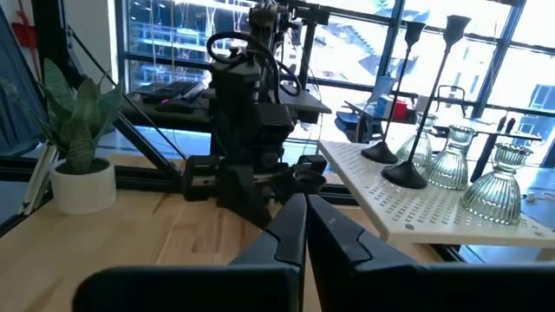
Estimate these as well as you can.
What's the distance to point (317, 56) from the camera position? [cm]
330.1 centimetres
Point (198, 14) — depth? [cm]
313.1 centimetres
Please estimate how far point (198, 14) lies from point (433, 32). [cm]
274.2 centimetres
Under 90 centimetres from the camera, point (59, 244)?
Yes
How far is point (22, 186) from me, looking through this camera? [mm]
531 millimetres
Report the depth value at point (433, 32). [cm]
330.8 centimetres
